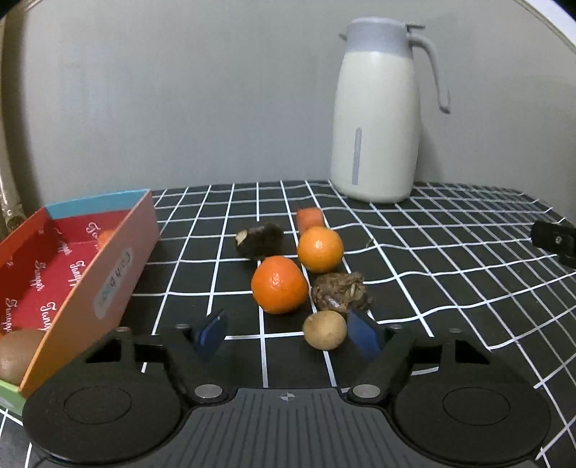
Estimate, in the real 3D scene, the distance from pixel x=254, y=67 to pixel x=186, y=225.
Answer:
That's roughly 28.0 cm.
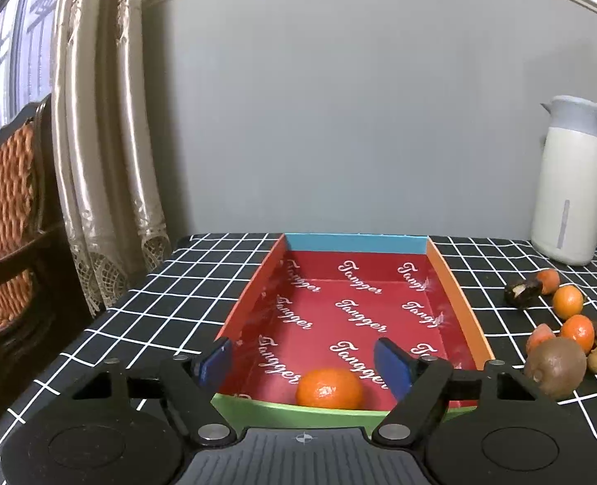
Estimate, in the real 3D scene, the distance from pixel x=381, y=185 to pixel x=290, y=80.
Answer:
That's roughly 24.2 cm.
